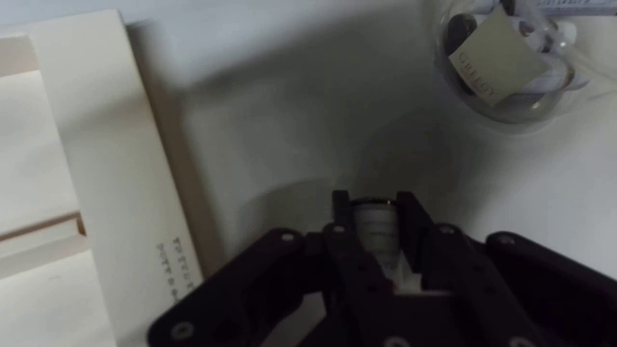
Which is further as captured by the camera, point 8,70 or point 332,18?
point 332,18

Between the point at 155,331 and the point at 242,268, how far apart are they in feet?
0.096

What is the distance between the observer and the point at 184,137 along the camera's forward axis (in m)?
0.178

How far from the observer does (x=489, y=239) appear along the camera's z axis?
0.125m

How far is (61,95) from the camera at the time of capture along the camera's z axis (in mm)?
143

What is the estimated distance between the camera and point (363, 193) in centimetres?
19.1

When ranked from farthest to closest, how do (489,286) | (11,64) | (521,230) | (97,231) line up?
(521,230) > (11,64) > (97,231) > (489,286)

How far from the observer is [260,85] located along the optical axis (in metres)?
0.193

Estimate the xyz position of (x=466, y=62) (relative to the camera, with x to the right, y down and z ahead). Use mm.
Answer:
(86, -62, 195)

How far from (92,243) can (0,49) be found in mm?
94

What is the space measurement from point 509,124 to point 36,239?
0.819 feet

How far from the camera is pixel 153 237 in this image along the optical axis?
138mm

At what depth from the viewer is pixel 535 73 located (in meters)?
0.166

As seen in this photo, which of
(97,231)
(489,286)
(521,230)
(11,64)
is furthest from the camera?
(521,230)

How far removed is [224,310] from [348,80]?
0.154m

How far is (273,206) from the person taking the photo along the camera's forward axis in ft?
0.590

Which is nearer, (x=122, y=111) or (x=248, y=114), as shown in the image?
(x=122, y=111)

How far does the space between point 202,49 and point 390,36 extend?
0.112 m

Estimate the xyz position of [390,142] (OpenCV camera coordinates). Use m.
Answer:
(0.046, -0.019, 0.201)

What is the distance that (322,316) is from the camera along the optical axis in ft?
0.562

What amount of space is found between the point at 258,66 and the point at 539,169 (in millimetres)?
180

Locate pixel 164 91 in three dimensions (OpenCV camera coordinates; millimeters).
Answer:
(-75, -43, 181)

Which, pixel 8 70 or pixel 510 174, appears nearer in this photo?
pixel 8 70
